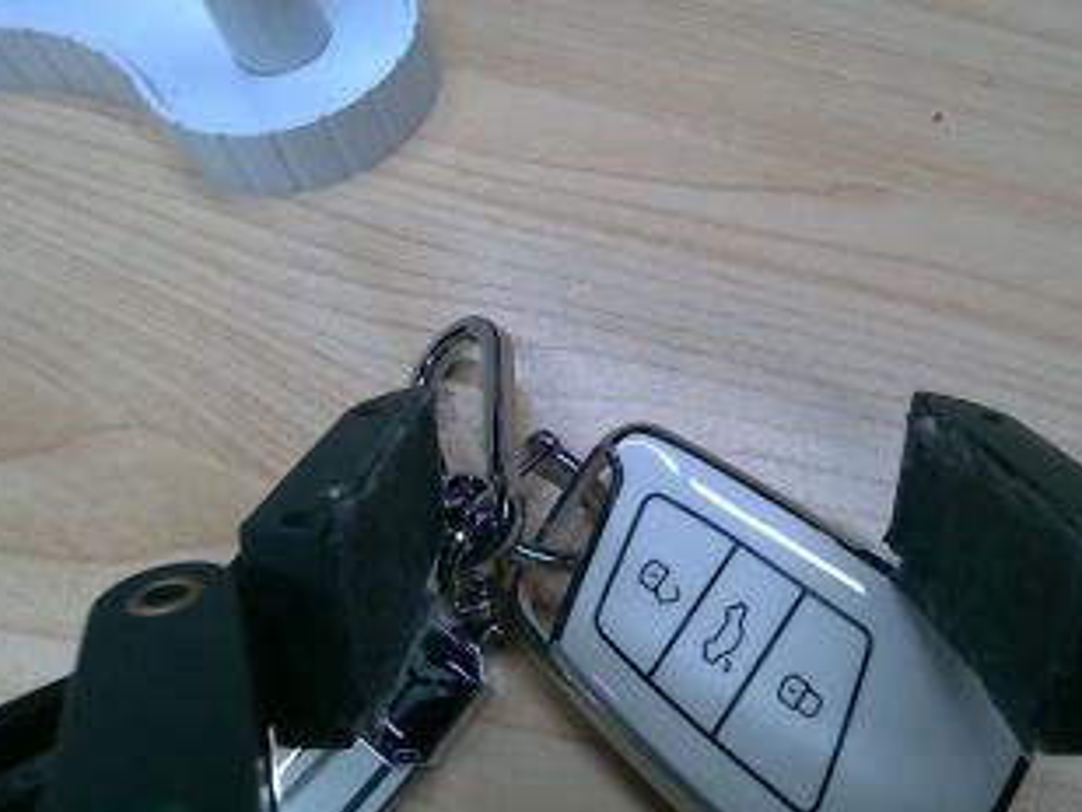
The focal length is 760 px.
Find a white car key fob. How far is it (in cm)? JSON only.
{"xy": [754, 670], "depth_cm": 9.3}
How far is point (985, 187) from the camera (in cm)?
14.5
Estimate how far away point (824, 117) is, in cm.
15.4
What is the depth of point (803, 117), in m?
0.15
